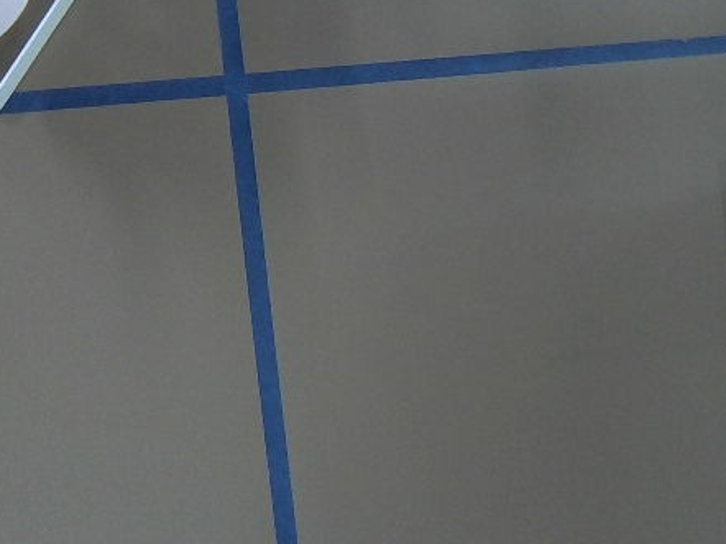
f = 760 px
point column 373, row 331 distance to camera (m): 0.38
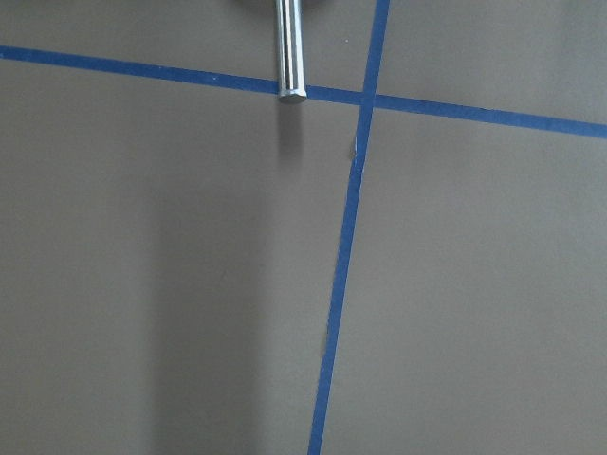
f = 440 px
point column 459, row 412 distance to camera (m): 0.35
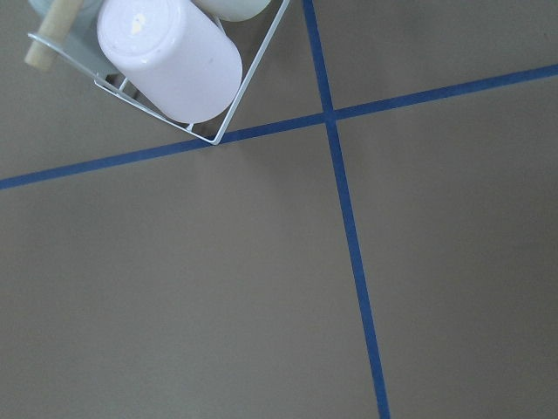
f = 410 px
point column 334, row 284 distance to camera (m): 0.38
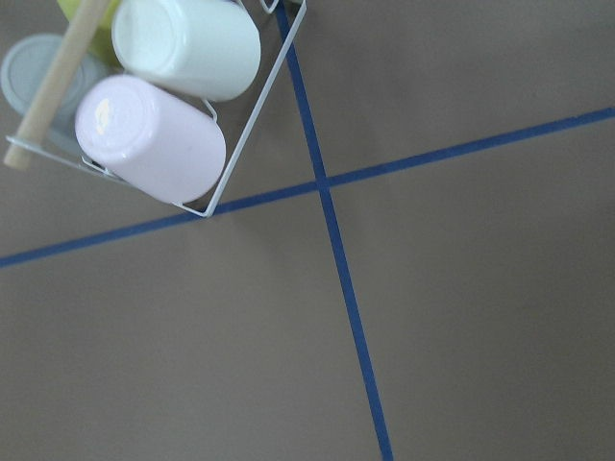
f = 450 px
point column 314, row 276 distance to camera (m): 0.41
